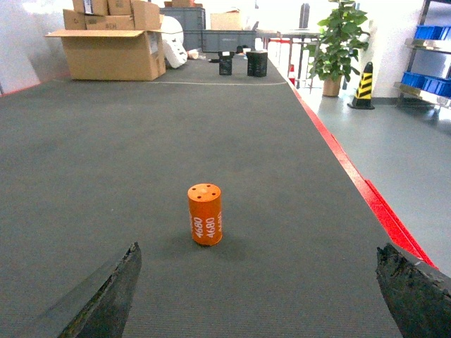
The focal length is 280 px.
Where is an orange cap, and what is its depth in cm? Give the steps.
Location: (205, 213)
Opposite edges: (204, 183), (206, 245)
Size in the image = sqrt((206 - 204)^2 + (245 - 183)^2) = 62 px
Real size ≈ 8.8 cm
Depth = focal length * real size / size in the image = 280 * 8.8 / 62 = 39.7 cm
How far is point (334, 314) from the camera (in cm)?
30.5
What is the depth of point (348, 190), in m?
0.530
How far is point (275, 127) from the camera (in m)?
0.851
